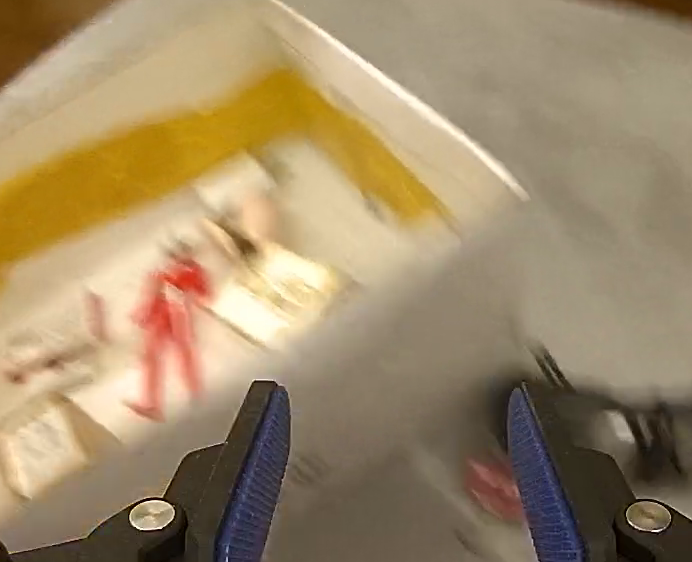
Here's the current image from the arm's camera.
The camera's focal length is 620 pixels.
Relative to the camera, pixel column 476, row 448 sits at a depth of 0.266 m.
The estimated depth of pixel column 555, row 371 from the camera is 0.277 m.
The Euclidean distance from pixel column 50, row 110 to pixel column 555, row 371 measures 0.290 m.
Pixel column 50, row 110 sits 0.296 m from the camera.
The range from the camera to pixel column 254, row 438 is 0.100 m.
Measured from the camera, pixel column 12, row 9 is 2.306 m away.
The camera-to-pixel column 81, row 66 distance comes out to 0.609 m.
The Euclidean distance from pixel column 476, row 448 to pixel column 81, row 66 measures 0.580 m.
